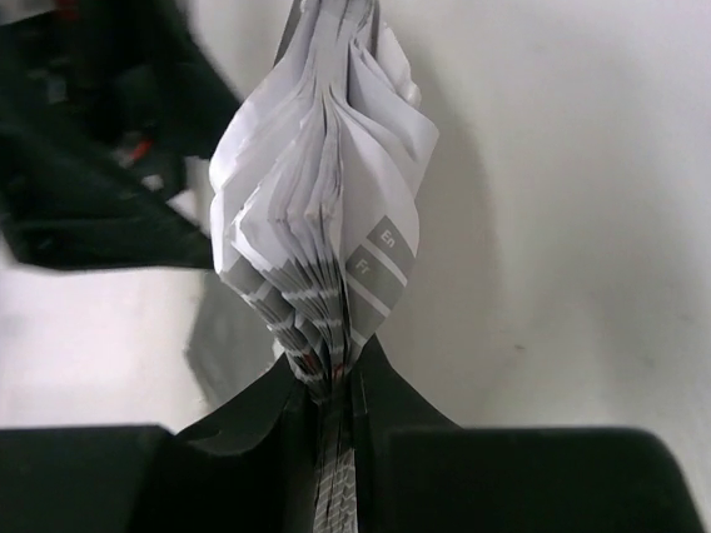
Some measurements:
Along the camera's viewing axis, point x=411, y=453 is 0.032 metres out.
Along the camera's viewing axis, point x=416, y=324 is 0.240 metres out.
Along the camera's viewing axis, point x=692, y=240 is 0.174 metres out.
Along the camera's viewing axis, point x=190, y=244 is 0.204 metres out.
